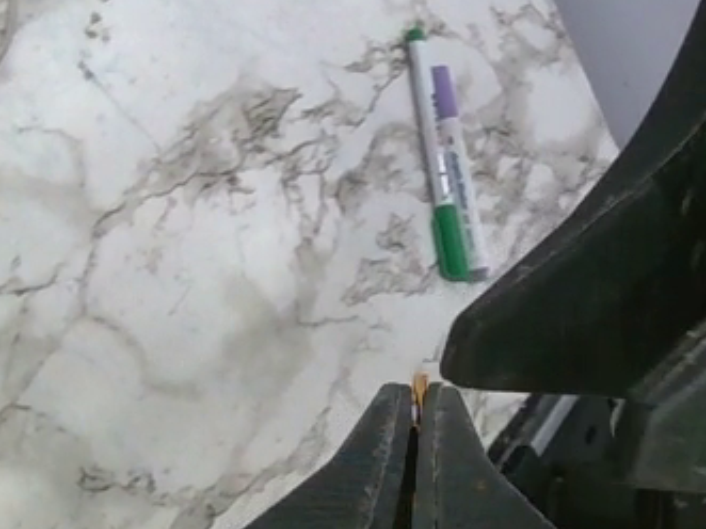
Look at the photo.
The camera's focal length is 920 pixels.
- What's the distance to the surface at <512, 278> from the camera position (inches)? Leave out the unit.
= 7.2
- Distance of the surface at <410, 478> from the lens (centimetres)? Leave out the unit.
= 10.3
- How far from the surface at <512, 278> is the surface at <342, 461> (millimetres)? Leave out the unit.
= 84
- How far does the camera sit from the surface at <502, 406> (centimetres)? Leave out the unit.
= 50.2
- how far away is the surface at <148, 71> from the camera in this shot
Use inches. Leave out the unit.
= 15.0
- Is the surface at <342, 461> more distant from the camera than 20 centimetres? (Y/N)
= N
